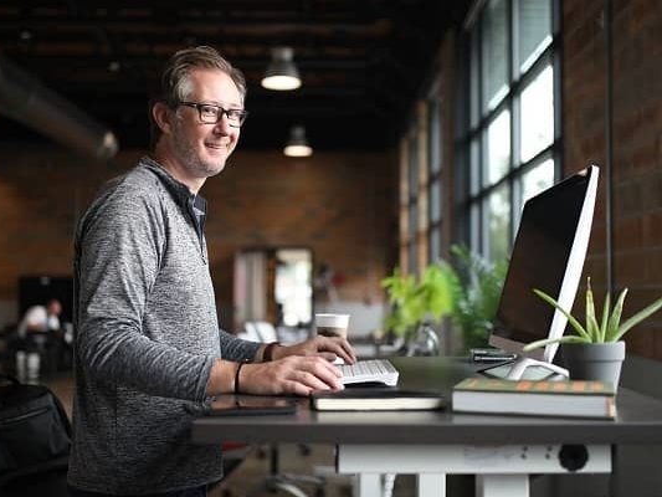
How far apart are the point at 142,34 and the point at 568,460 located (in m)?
9.65

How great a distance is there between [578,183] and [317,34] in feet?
29.6

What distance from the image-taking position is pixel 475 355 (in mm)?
2561

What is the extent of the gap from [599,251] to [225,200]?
1195cm

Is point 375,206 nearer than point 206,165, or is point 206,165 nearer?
point 206,165

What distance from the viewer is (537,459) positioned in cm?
148

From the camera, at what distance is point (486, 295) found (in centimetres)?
506

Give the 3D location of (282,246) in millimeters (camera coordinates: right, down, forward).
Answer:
(-815, -31, 15363)

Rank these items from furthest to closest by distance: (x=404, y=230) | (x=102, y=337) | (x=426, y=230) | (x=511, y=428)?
(x=404, y=230) → (x=426, y=230) → (x=102, y=337) → (x=511, y=428)

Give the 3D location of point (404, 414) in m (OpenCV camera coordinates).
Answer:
(0.12, 0.28, 1.51)

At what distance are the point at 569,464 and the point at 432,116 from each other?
366 inches

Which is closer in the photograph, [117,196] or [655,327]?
[117,196]

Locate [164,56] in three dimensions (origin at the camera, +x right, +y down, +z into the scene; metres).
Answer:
(-2.10, -2.42, 11.52)

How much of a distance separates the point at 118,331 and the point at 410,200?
1132 centimetres

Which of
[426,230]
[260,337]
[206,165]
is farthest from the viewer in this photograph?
[426,230]

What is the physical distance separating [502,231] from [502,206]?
0.61ft

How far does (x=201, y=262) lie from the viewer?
1.98 m

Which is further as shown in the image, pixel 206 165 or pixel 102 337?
pixel 206 165

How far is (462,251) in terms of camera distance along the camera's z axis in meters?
5.97

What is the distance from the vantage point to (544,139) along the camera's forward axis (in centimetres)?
494

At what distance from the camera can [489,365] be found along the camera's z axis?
2409mm

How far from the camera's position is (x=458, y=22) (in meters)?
7.95

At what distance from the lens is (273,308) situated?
14669 mm
